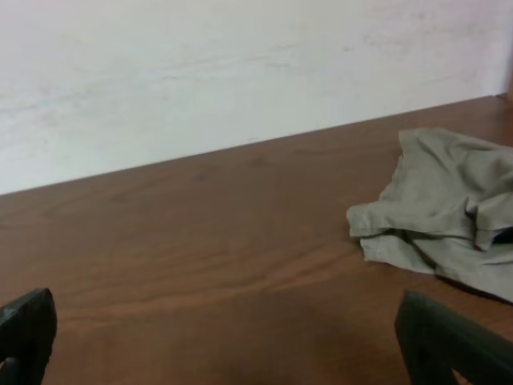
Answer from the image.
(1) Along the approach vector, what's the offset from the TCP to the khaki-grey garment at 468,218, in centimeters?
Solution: 16.9 centimetres
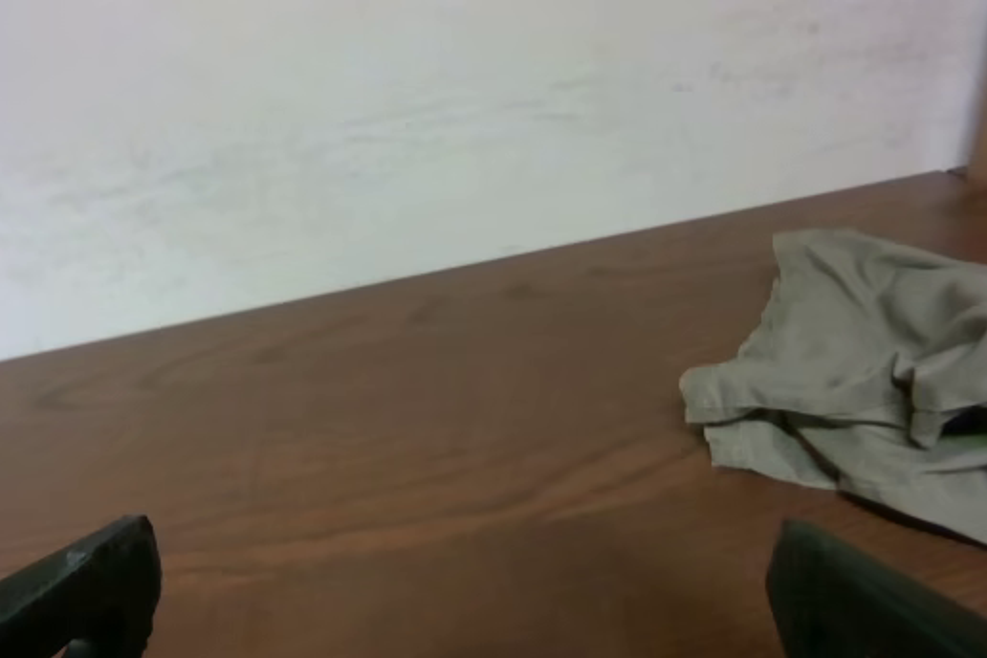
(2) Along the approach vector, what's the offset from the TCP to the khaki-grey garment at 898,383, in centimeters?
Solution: 16.7 centimetres
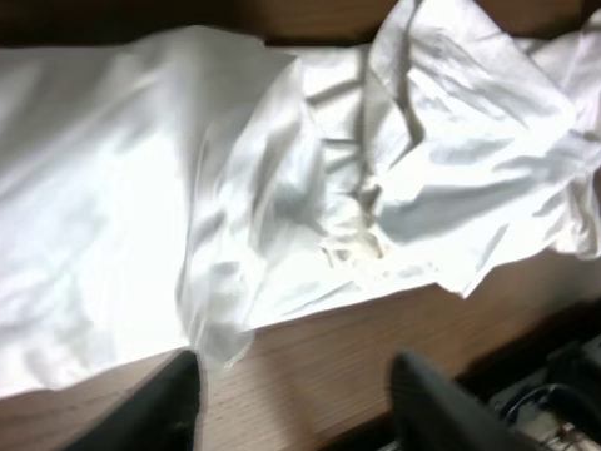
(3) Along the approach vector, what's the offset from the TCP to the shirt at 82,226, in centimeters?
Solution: 6.9 centimetres
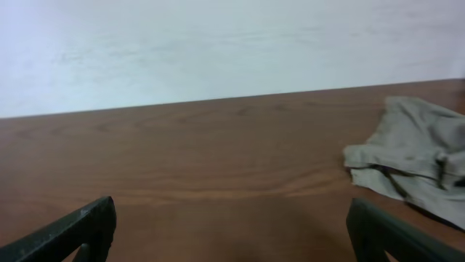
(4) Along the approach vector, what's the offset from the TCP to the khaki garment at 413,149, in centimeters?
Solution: 18.5 centimetres
